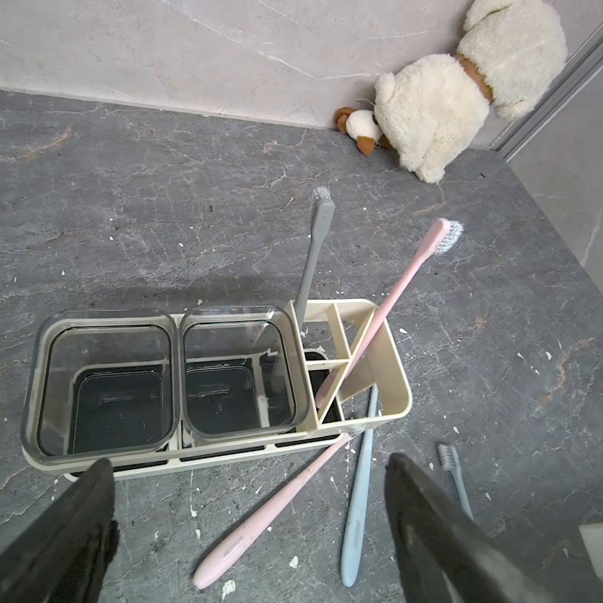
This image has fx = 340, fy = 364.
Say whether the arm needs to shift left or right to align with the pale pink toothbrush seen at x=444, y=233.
right
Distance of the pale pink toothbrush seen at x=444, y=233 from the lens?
approx. 20.3 cm
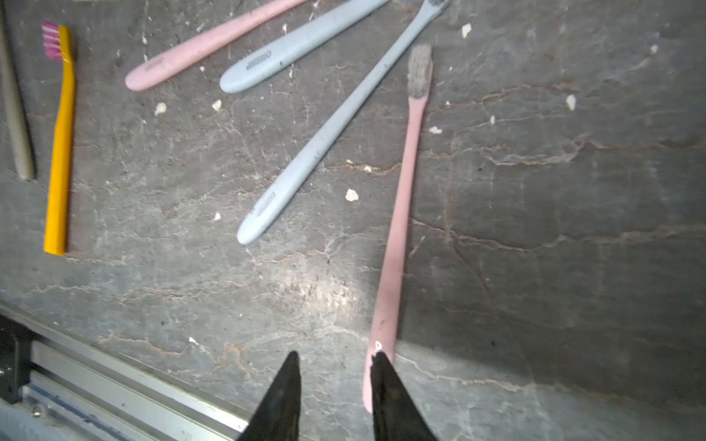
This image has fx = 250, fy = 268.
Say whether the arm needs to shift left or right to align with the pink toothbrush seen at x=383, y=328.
right
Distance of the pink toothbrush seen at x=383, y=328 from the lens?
approx. 14.2 cm
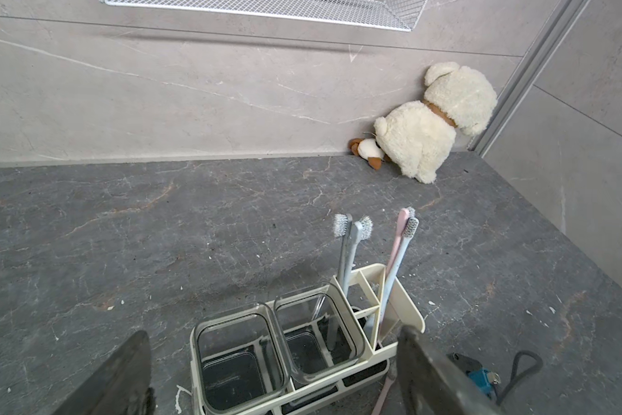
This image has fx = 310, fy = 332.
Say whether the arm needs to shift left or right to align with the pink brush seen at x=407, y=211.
right
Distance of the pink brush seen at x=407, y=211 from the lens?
approx. 33.6 cm
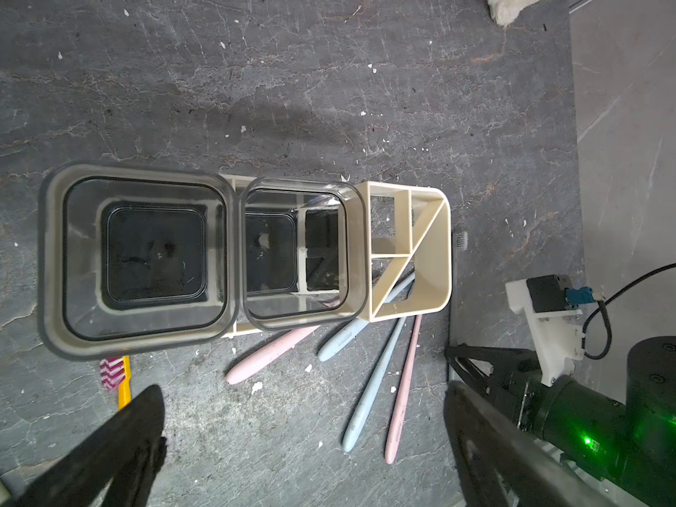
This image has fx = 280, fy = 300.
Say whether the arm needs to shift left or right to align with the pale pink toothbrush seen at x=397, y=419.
right
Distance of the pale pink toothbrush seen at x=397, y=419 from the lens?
approx. 31.6 cm
